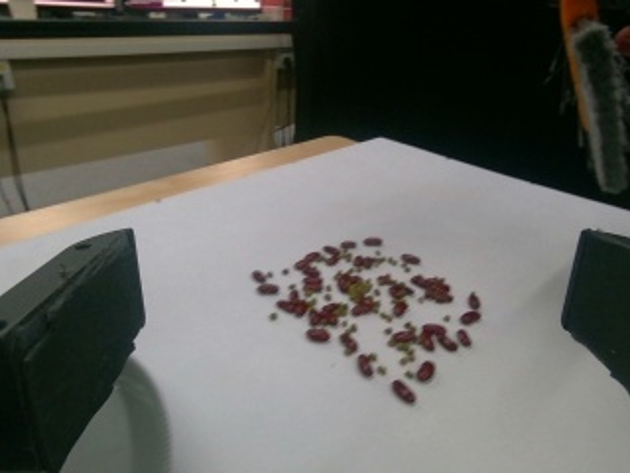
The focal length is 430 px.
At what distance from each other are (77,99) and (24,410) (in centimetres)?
159.7

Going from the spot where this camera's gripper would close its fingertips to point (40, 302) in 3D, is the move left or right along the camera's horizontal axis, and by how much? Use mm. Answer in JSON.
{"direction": "left", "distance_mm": 47}

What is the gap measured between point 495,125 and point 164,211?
0.762m

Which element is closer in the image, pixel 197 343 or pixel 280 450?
pixel 280 450

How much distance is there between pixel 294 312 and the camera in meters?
0.309

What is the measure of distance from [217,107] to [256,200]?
1.380 meters

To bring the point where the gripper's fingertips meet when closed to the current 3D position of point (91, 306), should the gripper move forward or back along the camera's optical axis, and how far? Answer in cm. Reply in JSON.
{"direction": "back", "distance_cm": 4.2}

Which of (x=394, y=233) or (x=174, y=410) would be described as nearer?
(x=174, y=410)

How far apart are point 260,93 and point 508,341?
67.65 inches

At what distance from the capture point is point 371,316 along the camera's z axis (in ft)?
1.020

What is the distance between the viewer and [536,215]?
1.562 ft

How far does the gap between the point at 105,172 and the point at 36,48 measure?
0.440 m

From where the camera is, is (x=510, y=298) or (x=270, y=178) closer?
(x=510, y=298)

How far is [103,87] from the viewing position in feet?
4.678

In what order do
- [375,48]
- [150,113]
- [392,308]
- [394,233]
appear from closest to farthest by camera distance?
1. [392,308]
2. [394,233]
3. [375,48]
4. [150,113]

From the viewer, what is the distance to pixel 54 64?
1309mm

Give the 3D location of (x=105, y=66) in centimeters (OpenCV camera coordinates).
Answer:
(-69.9, -56.8, 140.3)

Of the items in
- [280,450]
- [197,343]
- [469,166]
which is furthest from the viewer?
[469,166]

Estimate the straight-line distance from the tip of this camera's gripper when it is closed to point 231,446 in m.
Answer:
0.156

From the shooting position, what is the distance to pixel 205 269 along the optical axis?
352 millimetres

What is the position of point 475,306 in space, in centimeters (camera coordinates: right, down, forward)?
(12.1, 5.3, 32.6)

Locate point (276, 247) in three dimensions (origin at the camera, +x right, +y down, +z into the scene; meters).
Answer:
(-0.035, 0.010, 0.387)

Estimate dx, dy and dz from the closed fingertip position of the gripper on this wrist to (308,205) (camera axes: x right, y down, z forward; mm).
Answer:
(-16, -35, 357)

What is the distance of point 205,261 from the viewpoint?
362mm

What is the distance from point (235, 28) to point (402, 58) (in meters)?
0.643

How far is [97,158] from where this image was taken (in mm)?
1499

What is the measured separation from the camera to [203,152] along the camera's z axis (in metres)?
1.769
